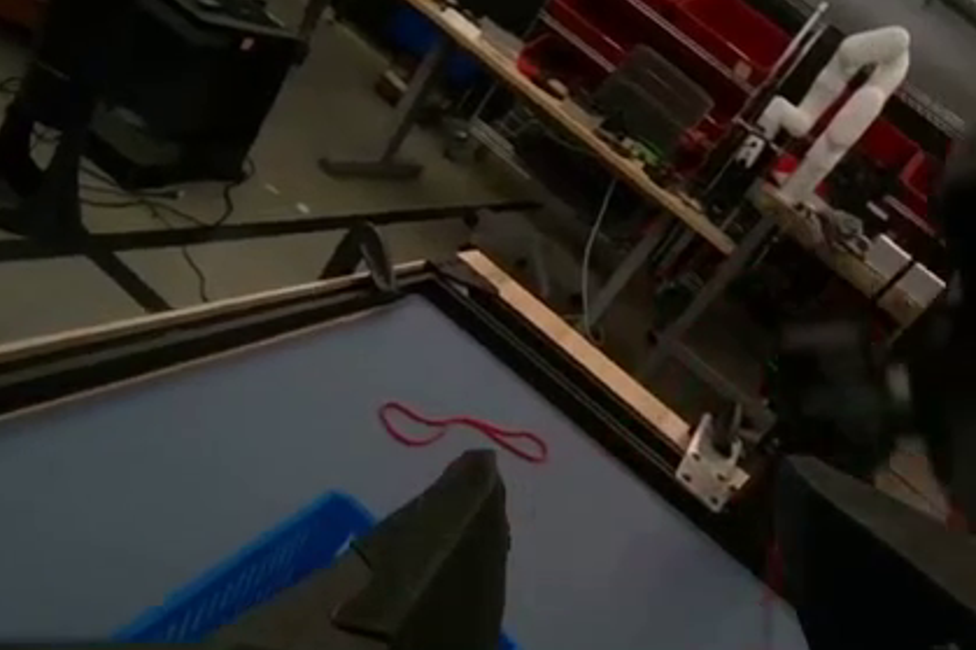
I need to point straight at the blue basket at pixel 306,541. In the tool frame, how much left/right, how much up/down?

left 5.1 in and down 5.1 in

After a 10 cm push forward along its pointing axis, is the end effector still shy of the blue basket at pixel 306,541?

yes

